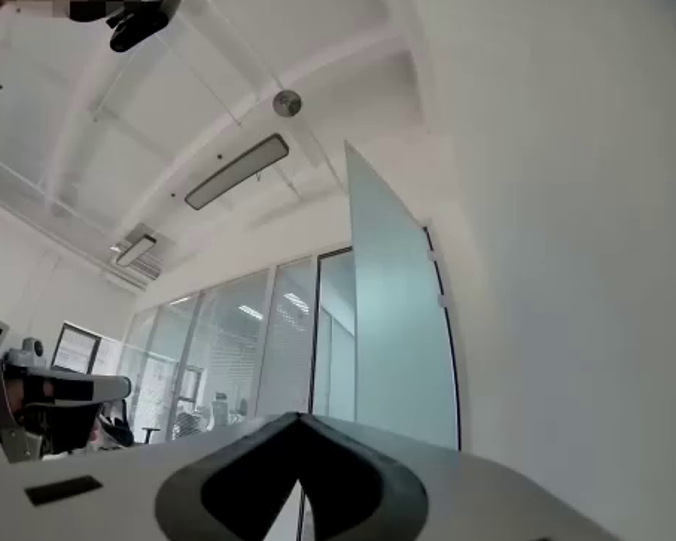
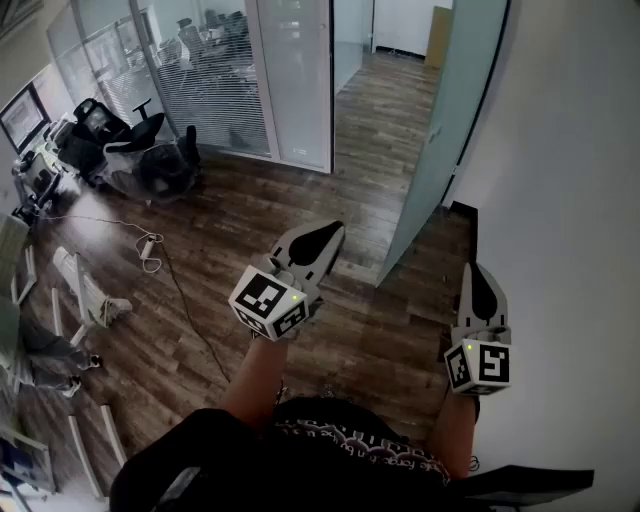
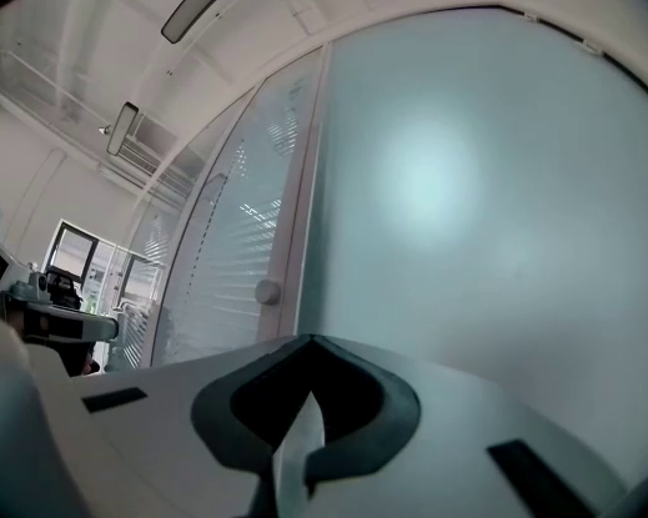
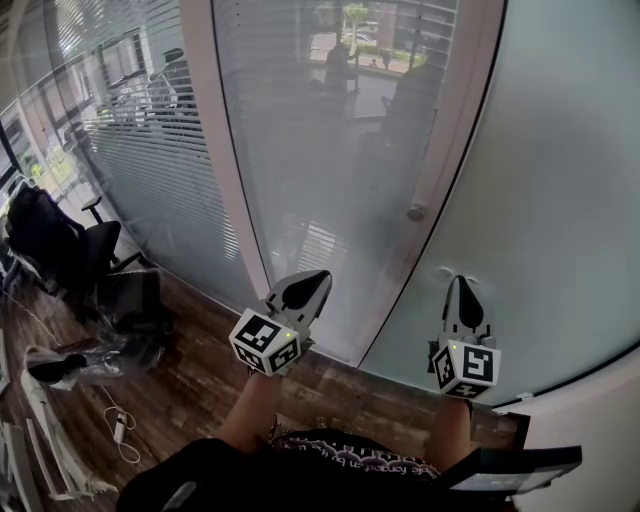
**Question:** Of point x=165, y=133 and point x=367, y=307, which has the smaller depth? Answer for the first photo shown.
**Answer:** point x=367, y=307

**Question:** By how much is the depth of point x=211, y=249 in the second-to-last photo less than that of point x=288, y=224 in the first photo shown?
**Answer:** 2.04 m

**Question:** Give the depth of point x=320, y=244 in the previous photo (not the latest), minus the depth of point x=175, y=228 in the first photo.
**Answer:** -3.14 m

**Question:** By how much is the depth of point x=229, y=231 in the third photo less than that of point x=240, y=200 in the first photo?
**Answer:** 2.76 m

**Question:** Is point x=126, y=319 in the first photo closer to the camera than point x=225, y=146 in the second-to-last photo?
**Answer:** no

